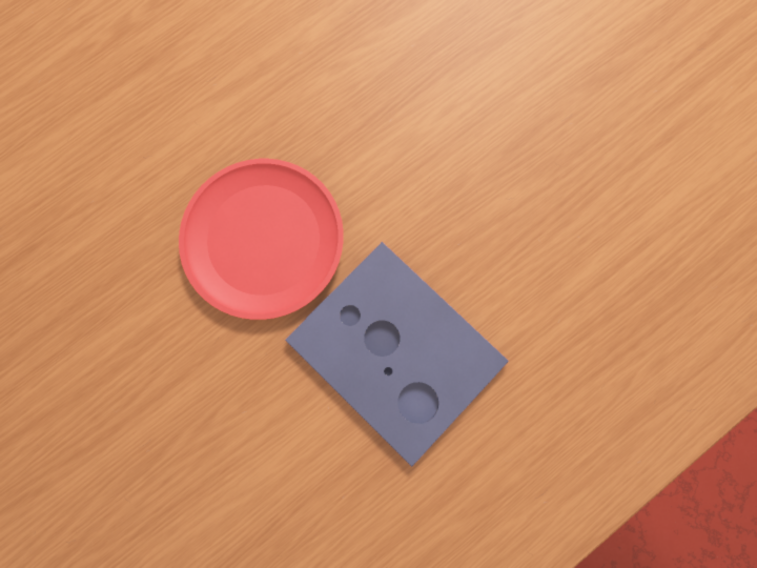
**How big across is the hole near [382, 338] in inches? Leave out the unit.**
1

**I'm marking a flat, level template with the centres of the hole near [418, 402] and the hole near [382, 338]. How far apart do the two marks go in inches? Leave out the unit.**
2

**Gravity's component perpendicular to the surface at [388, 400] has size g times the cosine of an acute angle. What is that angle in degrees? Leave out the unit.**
0

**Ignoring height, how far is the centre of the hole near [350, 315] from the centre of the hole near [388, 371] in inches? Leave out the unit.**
2

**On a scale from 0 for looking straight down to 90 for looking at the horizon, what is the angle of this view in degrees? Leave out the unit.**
8

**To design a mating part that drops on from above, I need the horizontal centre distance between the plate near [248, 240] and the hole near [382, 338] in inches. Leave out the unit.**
5

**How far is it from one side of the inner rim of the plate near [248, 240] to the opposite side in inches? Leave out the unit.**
5

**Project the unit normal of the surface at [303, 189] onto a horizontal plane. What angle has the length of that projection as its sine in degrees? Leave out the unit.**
20

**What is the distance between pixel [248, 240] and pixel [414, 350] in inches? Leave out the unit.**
7

